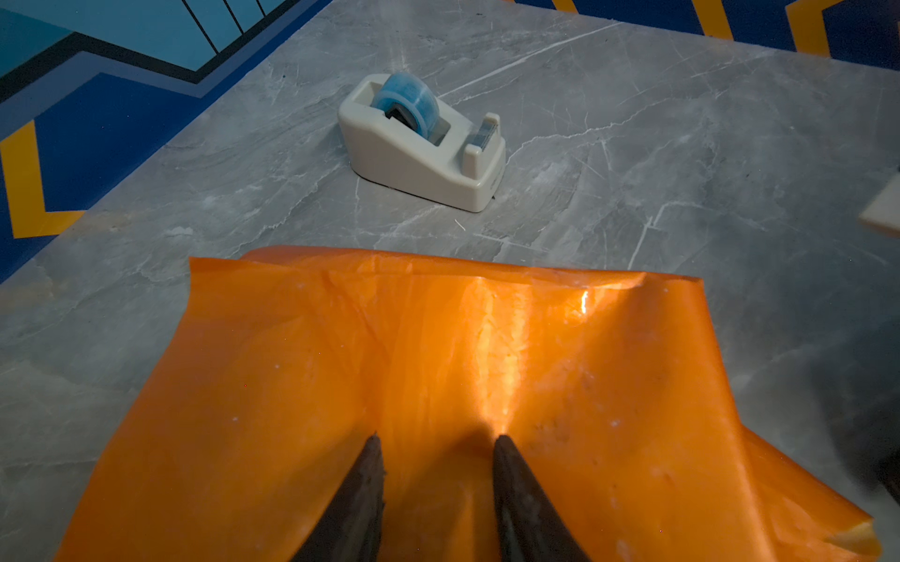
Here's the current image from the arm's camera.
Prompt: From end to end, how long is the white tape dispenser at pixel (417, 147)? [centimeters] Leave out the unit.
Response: 12.0

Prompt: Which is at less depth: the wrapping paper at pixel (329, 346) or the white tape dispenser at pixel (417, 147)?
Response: wrapping paper

